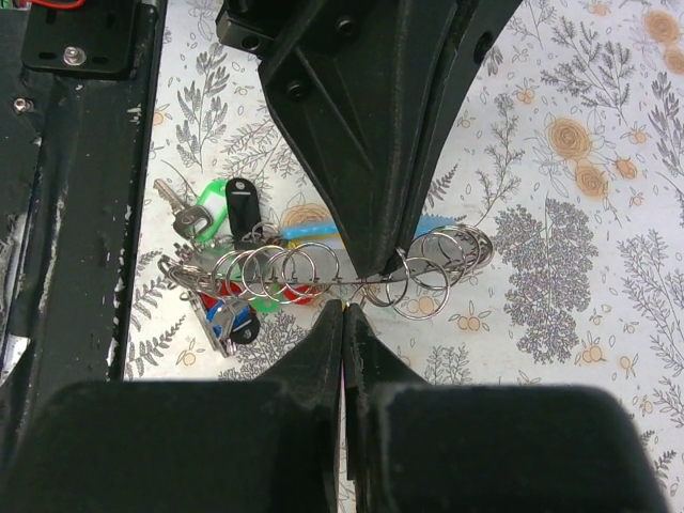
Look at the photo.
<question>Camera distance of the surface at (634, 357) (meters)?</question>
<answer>~0.306 meters.</answer>
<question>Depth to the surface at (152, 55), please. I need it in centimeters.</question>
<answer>~31.3 centimeters.</answer>
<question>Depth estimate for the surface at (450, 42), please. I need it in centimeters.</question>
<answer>~12.6 centimeters.</answer>
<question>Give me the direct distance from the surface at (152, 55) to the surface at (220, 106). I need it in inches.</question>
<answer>~2.6 inches.</answer>
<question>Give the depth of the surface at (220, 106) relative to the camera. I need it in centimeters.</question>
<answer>~31.0 centimeters.</answer>
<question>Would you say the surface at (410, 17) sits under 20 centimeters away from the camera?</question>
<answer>Yes.</answer>
